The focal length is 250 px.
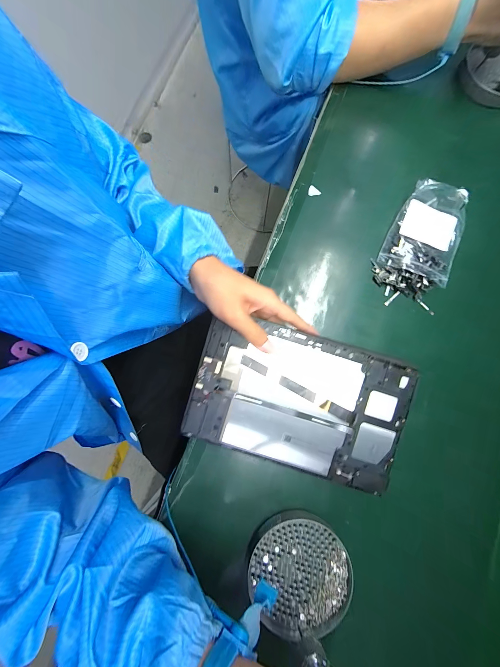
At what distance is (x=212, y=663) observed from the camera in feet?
0.59

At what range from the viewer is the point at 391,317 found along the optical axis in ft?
1.11

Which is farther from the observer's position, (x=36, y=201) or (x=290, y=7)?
(x=290, y=7)

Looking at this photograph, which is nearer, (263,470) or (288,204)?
(263,470)

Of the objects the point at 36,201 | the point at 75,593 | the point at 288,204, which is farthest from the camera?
the point at 288,204

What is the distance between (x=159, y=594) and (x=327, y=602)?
0.19m

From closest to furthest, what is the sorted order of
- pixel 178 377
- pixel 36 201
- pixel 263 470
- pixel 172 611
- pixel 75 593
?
pixel 36 201
pixel 172 611
pixel 75 593
pixel 263 470
pixel 178 377

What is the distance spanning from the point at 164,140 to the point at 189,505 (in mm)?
1733

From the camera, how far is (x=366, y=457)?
28.0 cm

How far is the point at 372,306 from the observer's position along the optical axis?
1.121ft

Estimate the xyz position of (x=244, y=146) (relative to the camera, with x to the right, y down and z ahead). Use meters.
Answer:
(-0.017, -0.559, 0.733)

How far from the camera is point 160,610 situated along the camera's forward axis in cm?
19.7

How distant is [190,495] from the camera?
299mm

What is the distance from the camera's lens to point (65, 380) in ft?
0.80

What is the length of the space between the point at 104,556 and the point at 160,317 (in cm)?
23.9

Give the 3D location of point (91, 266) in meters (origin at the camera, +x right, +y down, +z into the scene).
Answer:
(-0.144, -0.061, 0.224)

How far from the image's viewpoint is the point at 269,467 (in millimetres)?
325

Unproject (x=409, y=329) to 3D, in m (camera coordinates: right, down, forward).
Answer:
(0.219, -0.006, 0.338)

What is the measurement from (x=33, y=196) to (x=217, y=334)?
0.19 m

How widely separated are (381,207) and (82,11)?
83.47 inches

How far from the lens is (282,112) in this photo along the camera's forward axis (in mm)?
588

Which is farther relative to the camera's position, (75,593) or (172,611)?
(75,593)

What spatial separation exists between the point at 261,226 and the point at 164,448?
38.22 inches
